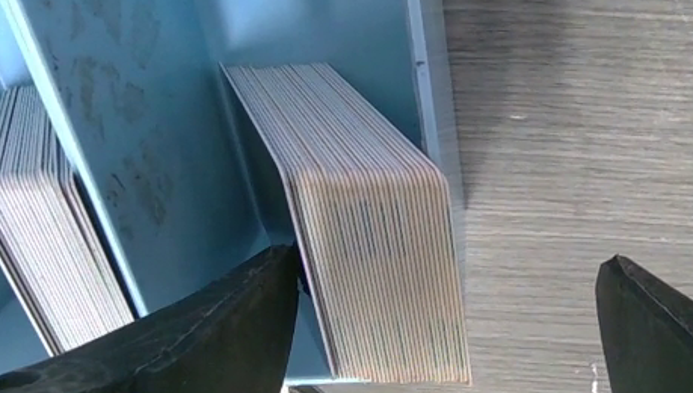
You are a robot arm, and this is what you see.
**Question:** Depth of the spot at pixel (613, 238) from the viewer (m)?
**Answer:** 0.205 m

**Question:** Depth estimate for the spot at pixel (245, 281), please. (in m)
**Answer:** 0.122 m

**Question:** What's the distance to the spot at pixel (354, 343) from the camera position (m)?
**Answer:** 0.146 m

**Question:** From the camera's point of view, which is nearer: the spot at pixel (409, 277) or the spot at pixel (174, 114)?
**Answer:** the spot at pixel (409, 277)

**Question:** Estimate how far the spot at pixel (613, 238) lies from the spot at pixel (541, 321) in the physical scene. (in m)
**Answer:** 0.043 m

